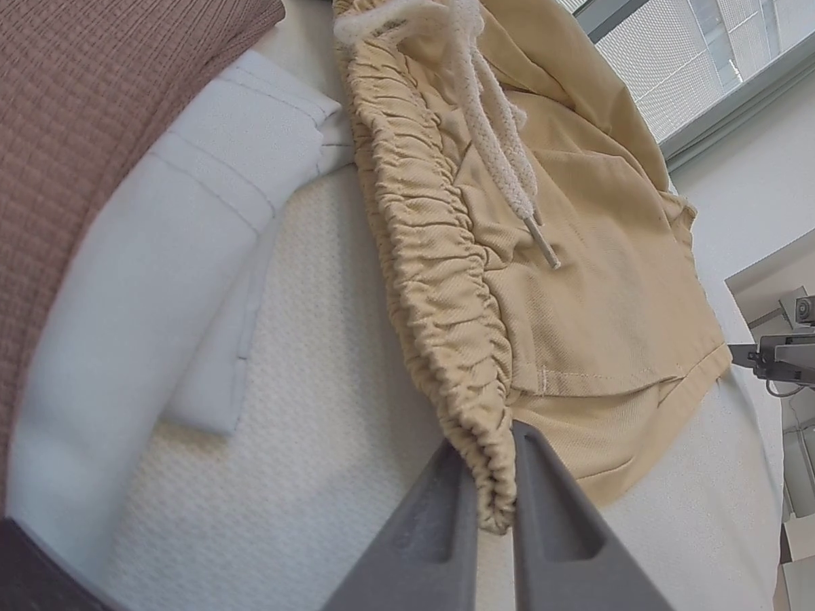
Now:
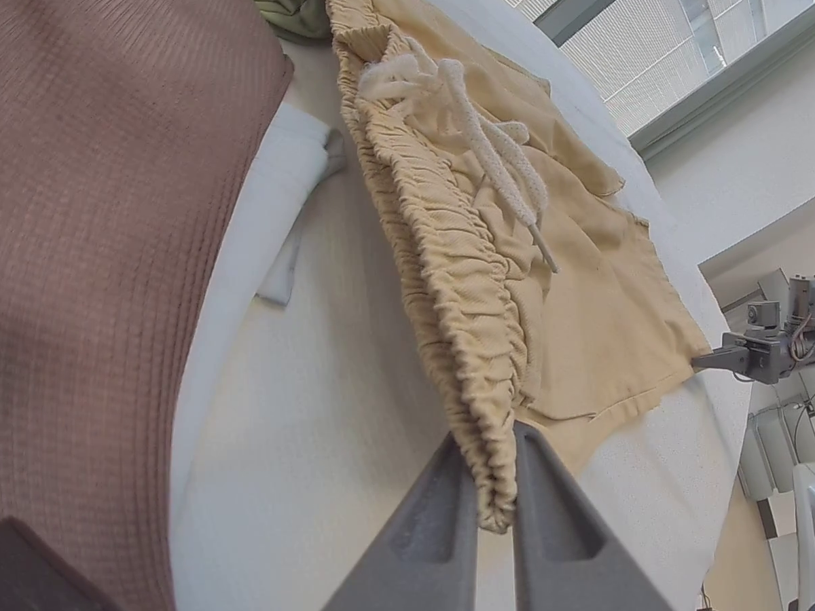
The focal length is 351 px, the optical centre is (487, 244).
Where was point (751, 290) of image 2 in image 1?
[773, 308]
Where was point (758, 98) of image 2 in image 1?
[774, 113]
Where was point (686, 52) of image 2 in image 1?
[701, 67]
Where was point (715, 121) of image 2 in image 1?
[731, 137]
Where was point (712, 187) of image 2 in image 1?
[731, 205]
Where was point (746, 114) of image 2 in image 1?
[762, 129]
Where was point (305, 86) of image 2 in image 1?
[301, 45]
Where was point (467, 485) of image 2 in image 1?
on the gripper
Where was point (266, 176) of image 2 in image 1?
[194, 163]
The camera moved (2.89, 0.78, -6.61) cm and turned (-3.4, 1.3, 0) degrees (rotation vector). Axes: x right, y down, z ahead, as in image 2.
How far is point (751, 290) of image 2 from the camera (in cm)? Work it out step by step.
Match in image 1: (773, 308)
Lens distortion: too large to triangulate
Depth ≈ 217.8 cm
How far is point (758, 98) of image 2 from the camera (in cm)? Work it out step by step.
Match in image 1: (774, 113)
Lens distortion: too large to triangulate
Depth ≈ 167.5 cm
